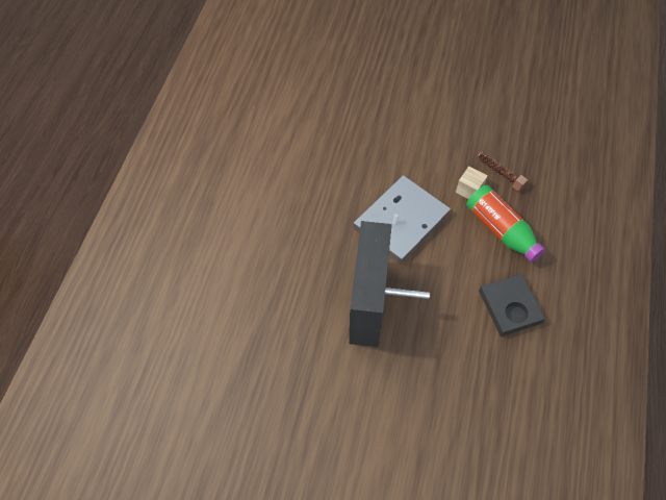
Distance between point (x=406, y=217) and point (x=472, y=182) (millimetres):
127 millimeters
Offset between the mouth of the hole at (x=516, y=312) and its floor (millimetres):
14 millimeters
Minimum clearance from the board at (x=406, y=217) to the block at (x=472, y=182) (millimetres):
44 millimeters
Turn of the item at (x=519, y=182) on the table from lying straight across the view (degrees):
45 deg
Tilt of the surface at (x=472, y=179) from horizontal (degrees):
1 deg
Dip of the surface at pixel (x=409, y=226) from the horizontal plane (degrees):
0 deg
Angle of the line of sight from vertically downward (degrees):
29 deg
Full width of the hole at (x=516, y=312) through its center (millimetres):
35 millimeters
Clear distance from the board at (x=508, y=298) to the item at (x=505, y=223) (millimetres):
26 millimeters
